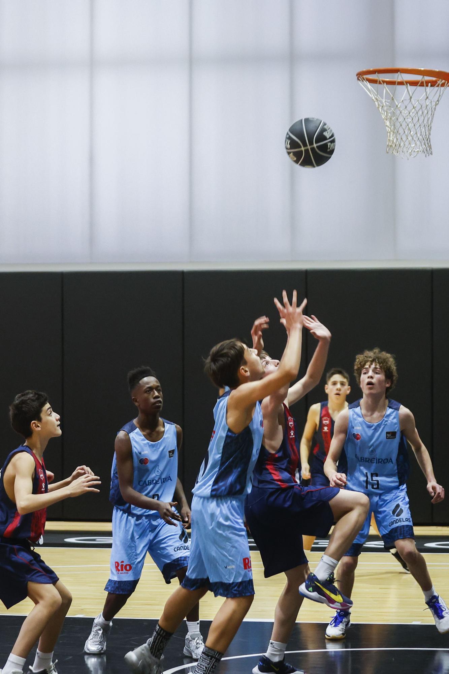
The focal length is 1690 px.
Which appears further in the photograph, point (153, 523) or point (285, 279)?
point (285, 279)

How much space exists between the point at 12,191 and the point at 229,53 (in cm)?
297

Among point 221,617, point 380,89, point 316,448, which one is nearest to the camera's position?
point 221,617

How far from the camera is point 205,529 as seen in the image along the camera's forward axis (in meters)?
7.10

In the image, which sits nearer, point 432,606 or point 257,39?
point 432,606

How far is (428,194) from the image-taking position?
60.6 feet

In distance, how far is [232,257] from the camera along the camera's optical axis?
18.9 metres

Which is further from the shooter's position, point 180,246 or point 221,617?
point 180,246

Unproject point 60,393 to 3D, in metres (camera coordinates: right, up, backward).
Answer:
(-1.81, -0.62, -18.58)

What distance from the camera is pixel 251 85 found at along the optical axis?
62.3 feet

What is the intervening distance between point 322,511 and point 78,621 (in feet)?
9.77

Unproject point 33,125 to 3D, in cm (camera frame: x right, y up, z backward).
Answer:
(-221, 245, -1956)

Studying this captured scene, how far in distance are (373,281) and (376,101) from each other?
9.83ft

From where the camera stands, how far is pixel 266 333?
1831 centimetres

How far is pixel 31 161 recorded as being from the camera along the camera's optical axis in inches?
770

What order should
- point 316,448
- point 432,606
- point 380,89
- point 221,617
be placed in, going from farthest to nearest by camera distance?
point 380,89 → point 316,448 → point 432,606 → point 221,617

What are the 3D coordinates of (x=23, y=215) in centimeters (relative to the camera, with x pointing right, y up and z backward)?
(-232, 140, -1947)

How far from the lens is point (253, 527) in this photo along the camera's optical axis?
26.1ft

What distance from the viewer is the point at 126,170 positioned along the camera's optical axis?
1923cm

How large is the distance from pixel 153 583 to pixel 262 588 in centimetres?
98

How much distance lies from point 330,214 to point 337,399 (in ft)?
15.3

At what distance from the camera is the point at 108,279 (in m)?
18.5

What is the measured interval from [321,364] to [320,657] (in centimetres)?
153
